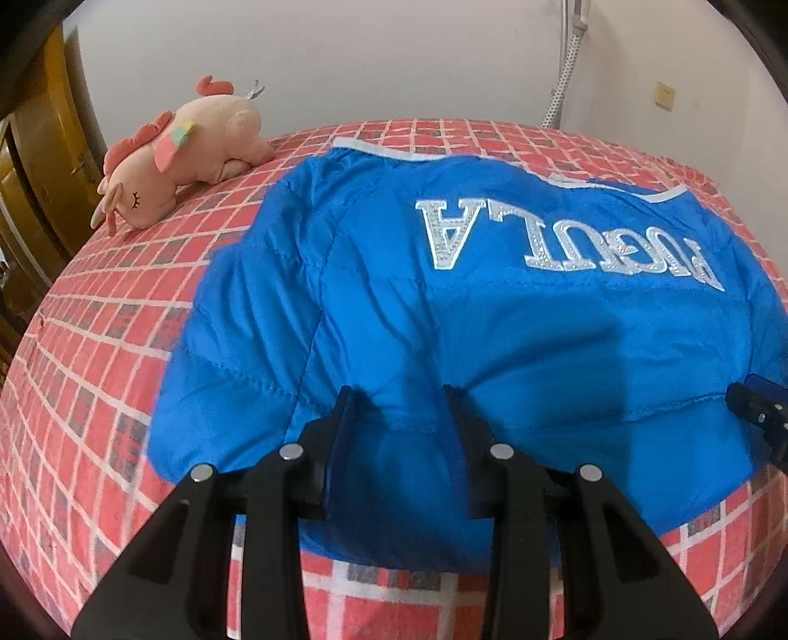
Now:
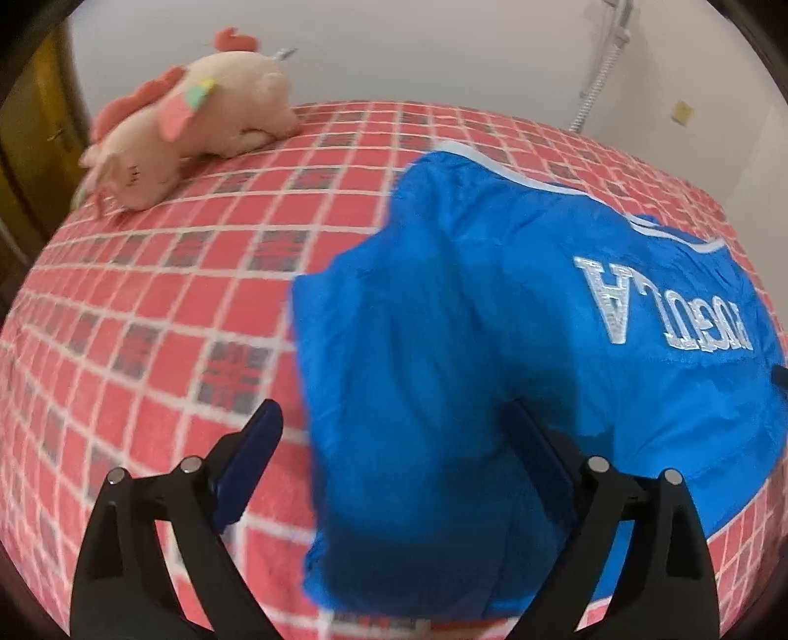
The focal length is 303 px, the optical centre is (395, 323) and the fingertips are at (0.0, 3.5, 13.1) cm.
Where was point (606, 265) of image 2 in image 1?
[454, 201]
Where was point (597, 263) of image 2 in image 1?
[441, 202]
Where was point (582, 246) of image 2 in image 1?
[432, 191]
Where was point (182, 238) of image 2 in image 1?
[168, 244]
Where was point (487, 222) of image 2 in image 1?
[347, 192]
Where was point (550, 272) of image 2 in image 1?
[381, 218]
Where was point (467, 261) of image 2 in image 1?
[310, 223]
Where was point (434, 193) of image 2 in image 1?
[312, 177]
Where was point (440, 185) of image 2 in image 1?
[312, 170]
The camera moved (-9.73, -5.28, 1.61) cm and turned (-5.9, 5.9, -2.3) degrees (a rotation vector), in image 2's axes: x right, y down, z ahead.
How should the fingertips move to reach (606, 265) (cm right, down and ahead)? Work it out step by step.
Match in image 1: (454, 201)
Lens distortion: too large to triangulate
Depth ~ 13.8 cm
Right of the camera ~ 11.8 cm
Down from the camera ~ -3.3 cm
From the fingertips = (right, down, depth) - fingertips = (11.8, -3.3, 13.8) - (0.0, 3.5, 13.1) = (11.8, -6.8, 0.7) cm
If I closed now, would that point be between the fingertips? no
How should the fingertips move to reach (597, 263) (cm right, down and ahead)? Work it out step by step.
Match in image 1: (441, 202)
Lens distortion: too large to triangulate
Depth ~ 13.8 cm
Right of the camera ~ 11.1 cm
Down from the camera ~ -3.3 cm
From the fingertips = (right, down, depth) - fingertips = (11.1, -3.3, 13.8) - (0.0, 3.5, 13.1) = (11.1, -6.8, 0.7) cm
If I closed now, would that point be between the fingertips? no
